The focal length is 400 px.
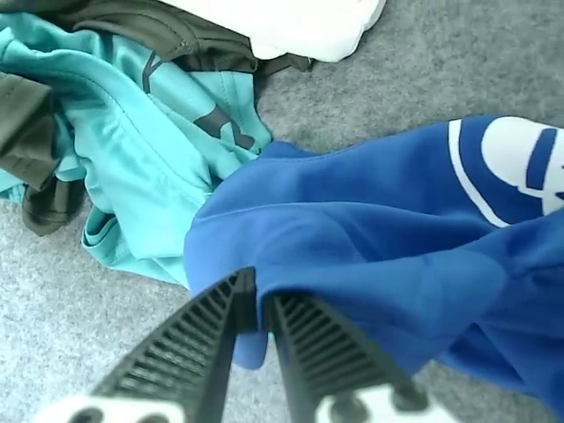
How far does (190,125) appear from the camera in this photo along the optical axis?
0.206 meters

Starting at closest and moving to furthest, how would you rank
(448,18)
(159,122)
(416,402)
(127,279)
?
1. (416,402)
2. (159,122)
3. (448,18)
4. (127,279)

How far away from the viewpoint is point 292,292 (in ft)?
0.387

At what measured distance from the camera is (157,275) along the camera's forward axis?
24.5 cm

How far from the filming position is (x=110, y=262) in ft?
0.819

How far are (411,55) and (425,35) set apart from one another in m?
0.013

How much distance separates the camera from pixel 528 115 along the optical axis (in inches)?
8.49

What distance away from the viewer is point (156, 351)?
9.2 centimetres

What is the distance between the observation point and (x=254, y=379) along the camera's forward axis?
0.240 metres

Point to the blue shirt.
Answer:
(370,248)

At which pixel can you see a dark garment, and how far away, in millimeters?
(53, 159), 215 millimeters

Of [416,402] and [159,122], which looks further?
[159,122]

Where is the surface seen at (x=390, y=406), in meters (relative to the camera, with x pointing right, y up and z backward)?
(0.020, -0.036, -0.073)

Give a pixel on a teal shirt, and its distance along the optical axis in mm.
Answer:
[133,140], 217 mm

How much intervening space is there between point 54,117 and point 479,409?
273 millimetres

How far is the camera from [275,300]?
0.115 metres

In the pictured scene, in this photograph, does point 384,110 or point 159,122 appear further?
point 384,110

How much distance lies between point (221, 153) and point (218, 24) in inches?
2.66

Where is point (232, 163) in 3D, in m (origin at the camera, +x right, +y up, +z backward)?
(-0.025, 0.025, -0.206)

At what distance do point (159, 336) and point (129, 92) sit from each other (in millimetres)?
155
